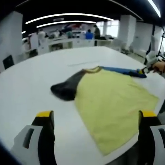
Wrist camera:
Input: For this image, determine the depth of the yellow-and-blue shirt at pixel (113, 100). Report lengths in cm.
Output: 26.6
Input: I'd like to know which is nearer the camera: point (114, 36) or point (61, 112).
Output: point (61, 112)
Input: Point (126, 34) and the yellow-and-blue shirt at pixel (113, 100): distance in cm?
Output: 449.9
